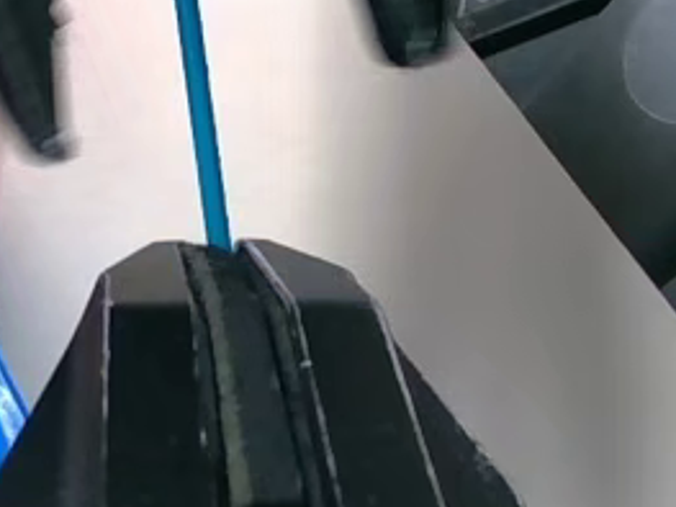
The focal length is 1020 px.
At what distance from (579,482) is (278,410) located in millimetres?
211

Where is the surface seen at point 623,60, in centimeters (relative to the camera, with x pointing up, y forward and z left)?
(7.6, 43.1, -11.1)

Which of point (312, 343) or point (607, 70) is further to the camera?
point (607, 70)

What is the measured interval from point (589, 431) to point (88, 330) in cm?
21.7

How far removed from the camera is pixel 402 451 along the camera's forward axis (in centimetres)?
6.3

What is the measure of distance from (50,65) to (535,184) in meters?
0.23

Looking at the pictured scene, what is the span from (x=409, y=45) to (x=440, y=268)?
0.20 metres

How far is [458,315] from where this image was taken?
0.29 meters

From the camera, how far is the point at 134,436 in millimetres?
60

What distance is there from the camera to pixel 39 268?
0.889 ft

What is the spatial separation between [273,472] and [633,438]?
8.72 inches

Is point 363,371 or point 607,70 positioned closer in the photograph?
point 363,371

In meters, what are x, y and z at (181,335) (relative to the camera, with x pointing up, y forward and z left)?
(-0.006, 0.068, 0.011)

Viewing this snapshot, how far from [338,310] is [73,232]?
0.22 meters

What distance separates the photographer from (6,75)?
94mm

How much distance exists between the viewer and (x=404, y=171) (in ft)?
1.02

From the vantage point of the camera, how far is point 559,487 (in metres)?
0.26

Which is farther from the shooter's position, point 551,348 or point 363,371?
point 551,348

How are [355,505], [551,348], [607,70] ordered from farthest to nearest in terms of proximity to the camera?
[607,70] > [551,348] > [355,505]

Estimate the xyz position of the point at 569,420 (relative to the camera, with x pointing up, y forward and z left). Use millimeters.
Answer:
(-43, 269, -58)

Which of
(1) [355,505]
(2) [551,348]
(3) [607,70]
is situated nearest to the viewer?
(1) [355,505]

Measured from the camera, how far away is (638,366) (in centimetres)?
27.6

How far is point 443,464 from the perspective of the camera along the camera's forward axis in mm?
64
